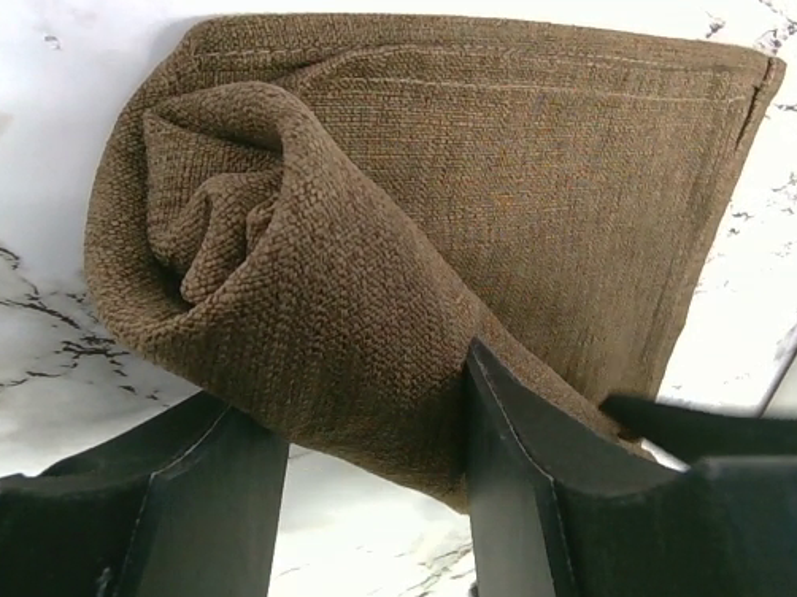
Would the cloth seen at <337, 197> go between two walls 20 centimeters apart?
yep
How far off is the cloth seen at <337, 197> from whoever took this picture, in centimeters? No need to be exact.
11 centimeters
